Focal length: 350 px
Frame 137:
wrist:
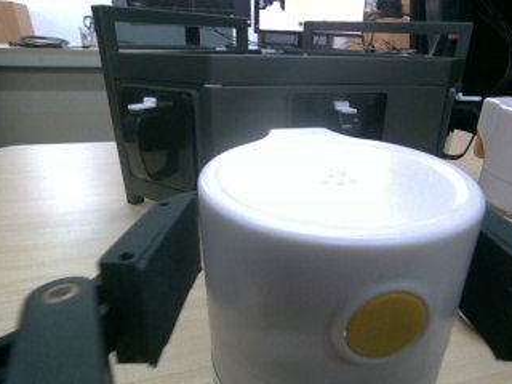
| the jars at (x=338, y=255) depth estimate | 5.5 cm |
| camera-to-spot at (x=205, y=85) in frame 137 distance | 22.1 cm |
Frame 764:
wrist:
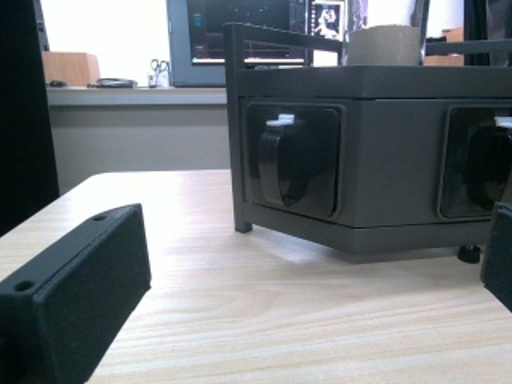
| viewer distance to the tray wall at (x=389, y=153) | 19.3 cm |
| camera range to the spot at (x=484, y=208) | 20.8 cm |
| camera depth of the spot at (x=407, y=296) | 18.6 cm |
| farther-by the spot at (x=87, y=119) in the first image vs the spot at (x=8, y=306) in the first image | 133.9 cm |
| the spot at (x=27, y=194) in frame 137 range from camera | 35.1 cm |
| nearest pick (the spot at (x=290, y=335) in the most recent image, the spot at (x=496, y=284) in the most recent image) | The spot at (x=496, y=284) in the most recent image |
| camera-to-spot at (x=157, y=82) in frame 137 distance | 24.6 cm |
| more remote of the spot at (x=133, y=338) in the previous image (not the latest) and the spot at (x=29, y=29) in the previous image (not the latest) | The spot at (x=29, y=29) in the previous image (not the latest) |
